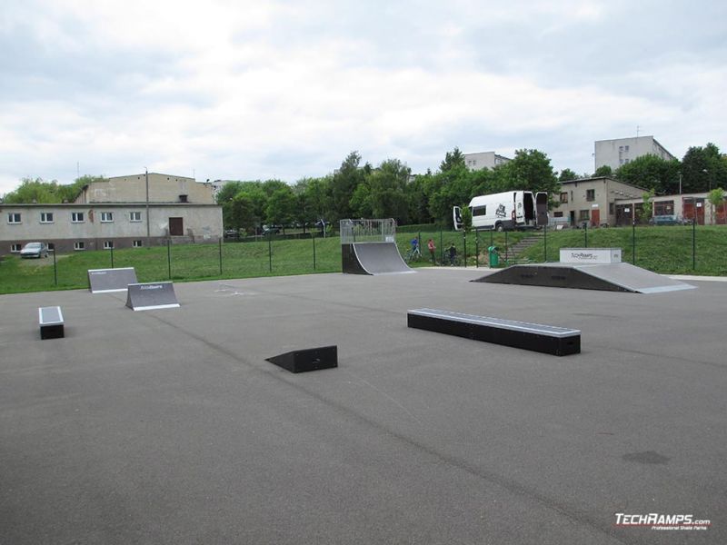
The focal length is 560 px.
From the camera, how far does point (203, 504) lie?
3.31 metres

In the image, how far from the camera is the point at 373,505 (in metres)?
3.24

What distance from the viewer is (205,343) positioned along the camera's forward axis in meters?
8.84

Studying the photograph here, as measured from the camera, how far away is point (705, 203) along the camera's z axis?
57531 mm

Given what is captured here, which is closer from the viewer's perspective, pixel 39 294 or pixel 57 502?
pixel 57 502

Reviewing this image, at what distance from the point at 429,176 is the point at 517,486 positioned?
77063 mm

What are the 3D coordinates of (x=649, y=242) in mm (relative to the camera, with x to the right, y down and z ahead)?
(14502, -1545, 28516)

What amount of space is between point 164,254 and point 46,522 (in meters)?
40.3

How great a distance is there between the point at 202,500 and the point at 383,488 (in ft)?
3.58

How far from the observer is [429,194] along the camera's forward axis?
74188 mm

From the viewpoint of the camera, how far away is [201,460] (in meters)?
4.01

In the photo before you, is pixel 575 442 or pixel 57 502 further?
pixel 575 442

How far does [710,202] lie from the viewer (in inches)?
2040

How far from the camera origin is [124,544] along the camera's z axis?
2895 millimetres

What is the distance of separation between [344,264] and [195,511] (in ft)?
81.1

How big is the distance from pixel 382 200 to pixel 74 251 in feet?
114

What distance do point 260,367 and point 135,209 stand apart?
174ft

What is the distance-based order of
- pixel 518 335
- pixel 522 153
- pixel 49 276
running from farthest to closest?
pixel 522 153, pixel 49 276, pixel 518 335

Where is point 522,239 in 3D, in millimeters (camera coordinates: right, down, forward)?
(9773, -2033, 34438)

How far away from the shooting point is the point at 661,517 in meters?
3.03

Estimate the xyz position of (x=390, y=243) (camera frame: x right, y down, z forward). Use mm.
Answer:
(1376, -1469, 28844)

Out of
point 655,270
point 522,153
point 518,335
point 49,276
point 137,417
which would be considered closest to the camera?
point 137,417

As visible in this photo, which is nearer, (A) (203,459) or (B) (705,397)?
(A) (203,459)
